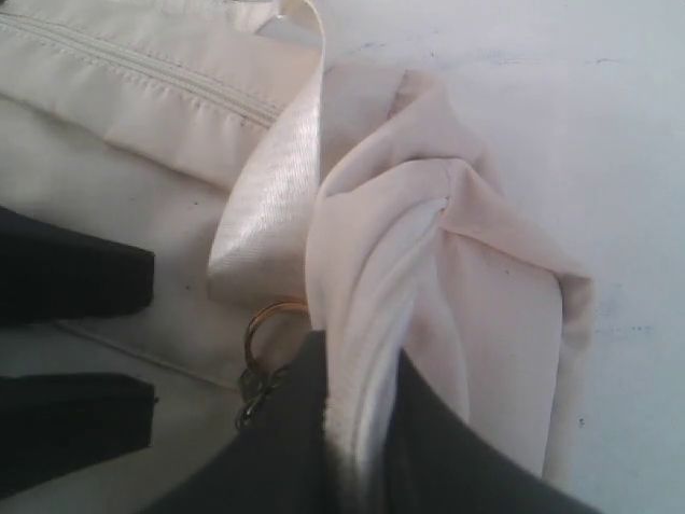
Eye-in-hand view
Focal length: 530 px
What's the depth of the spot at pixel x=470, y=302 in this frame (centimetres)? It's roughly 23.1 cm from the lens.
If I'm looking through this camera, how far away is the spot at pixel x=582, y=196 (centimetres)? 27.6 cm, roughly.
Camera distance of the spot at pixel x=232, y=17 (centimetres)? About 25.8 cm from the camera.
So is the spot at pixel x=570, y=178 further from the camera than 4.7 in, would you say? yes
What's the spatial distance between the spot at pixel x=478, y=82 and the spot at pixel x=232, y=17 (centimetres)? They're about 13.7 cm apart.
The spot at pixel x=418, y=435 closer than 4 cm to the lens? no
